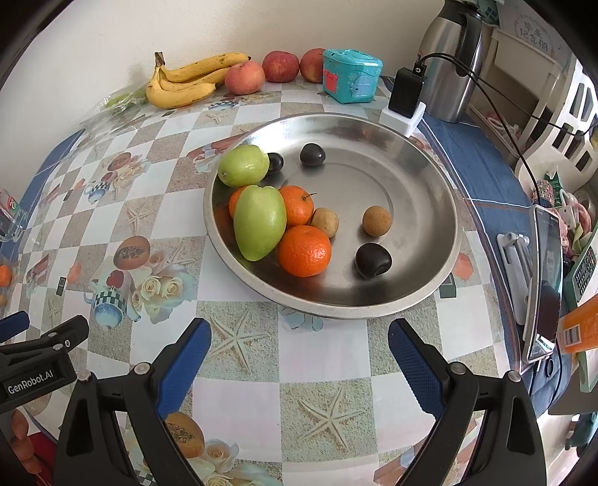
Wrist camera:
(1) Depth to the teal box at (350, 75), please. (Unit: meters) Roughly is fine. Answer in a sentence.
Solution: The depth is 0.25 meters.
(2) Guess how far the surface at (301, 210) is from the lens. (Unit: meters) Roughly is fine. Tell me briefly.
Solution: Somewhere near 0.17 meters.
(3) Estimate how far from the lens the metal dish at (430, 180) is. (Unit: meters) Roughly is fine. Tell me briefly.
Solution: Estimated at 0.20 meters.
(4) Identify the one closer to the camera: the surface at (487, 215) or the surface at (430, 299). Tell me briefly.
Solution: The surface at (430, 299), by the look of it.
